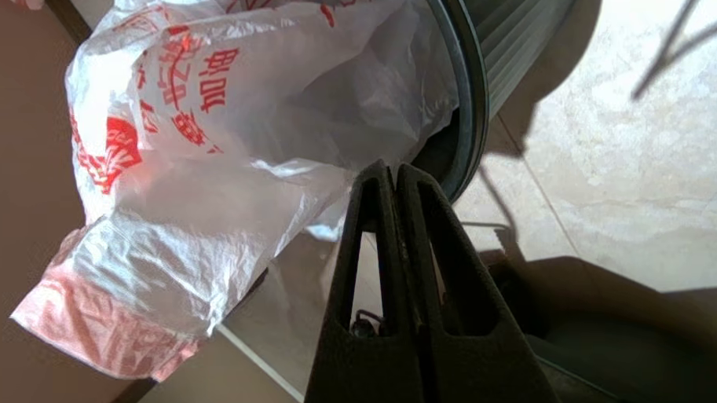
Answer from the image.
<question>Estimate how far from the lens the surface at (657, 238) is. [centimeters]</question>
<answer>Somewhere near 56.2 centimeters.</answer>
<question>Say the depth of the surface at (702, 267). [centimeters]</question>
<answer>Estimated at 55.2 centimeters.</answer>
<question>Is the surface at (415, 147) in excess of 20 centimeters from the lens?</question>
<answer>yes</answer>
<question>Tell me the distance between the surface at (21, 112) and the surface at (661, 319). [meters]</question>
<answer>Somewhere around 0.981 meters.</answer>
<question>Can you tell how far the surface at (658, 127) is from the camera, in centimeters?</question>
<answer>Its depth is about 50.1 centimeters.</answer>
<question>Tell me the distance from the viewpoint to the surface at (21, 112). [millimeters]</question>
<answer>It's roughly 817 millimeters from the lens.</answer>
